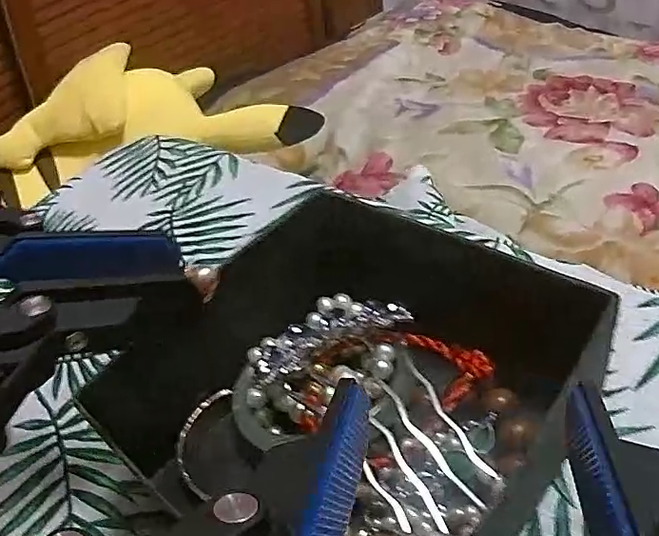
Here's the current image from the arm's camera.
Quick one: depth of the point at (x=650, y=184)?
A) 36 centimetres
B) 17 centimetres
C) 73 centimetres

C

Is the point at (x=368, y=298) nearer to the point the photo was taken from than the point at (x=315, y=374)?
A) No
B) Yes

A

quick q: the point at (x=653, y=46) farther from cam than the point at (x=67, y=422)?
A) No
B) Yes

B

